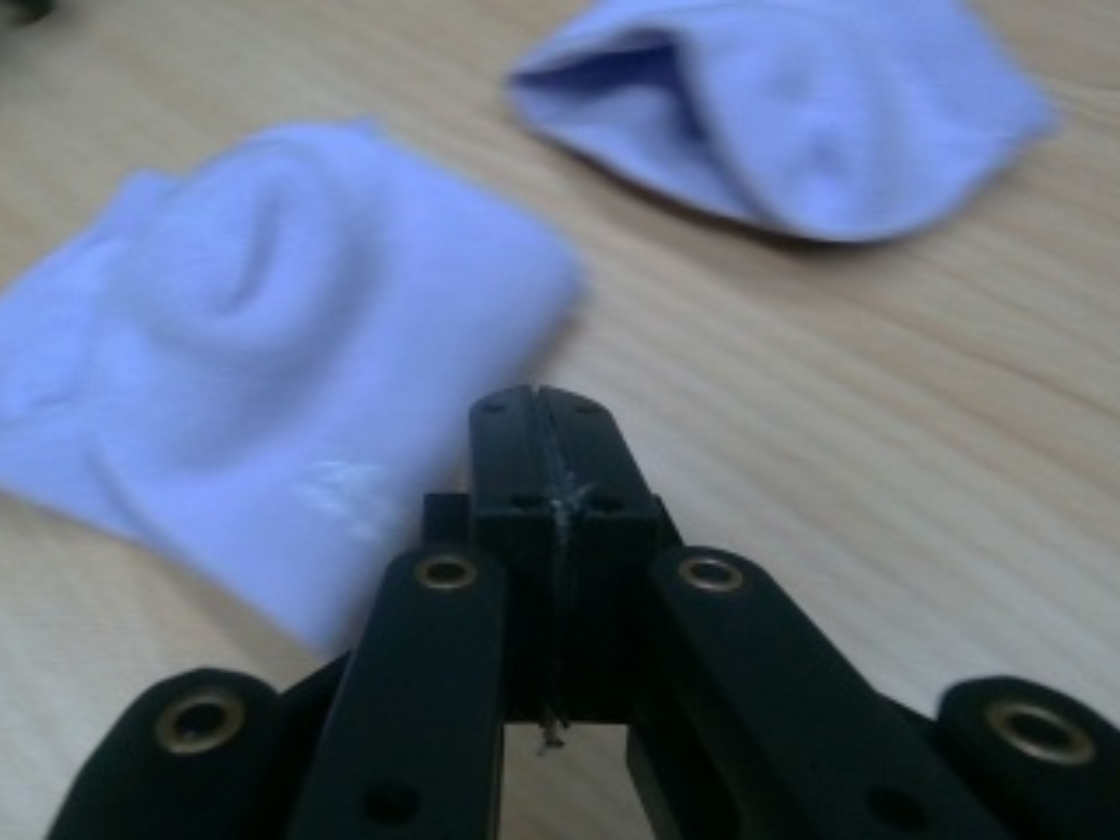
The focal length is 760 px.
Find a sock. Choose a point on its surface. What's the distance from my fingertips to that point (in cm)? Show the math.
Where the fingertips would meet: at (516, 478), depth ≈ 11.2 cm
Sock: at (820, 117), depth ≈ 14.7 cm
Forward = object depth - fingertip depth = 14.7 - 11.2 = 3.5 cm
Right of the fingertips ≈ 6.2 cm
Down from the fingertips ≈ -6.8 cm
Total distance = √(forward² + right² + down²) = √(3.5² + 6.2² + (-6.8)²) = 9.8 cm
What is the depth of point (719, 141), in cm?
14.3
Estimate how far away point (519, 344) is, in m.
0.143
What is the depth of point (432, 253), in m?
0.144
